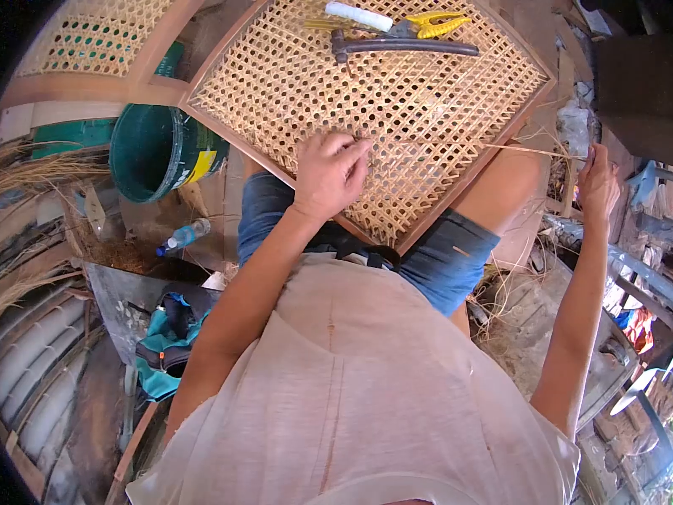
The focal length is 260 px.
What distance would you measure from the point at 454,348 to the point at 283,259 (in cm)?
24.0

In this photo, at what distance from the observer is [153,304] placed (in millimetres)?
852

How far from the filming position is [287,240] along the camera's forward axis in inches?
12.84

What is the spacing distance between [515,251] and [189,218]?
129.2 centimetres

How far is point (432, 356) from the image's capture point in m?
0.26

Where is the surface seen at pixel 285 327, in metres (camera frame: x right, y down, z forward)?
(-0.057, 0.081, 0.272)

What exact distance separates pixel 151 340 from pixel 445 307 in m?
0.83

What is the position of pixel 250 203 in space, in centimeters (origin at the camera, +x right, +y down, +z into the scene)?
(-18.5, -10.6, 52.9)

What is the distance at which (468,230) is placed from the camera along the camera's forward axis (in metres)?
0.38

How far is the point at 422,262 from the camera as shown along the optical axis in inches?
16.43

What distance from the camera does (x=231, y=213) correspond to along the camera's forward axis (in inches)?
34.59

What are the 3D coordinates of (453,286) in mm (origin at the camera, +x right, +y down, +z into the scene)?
(203, 58, 416)

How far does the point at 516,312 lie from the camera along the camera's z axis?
0.98 m

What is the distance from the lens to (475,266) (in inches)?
16.14

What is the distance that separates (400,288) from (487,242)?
18.3 centimetres

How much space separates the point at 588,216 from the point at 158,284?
1.25m

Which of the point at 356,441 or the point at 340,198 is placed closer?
the point at 356,441

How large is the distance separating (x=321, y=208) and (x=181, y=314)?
0.63 m

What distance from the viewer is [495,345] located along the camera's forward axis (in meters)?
0.97
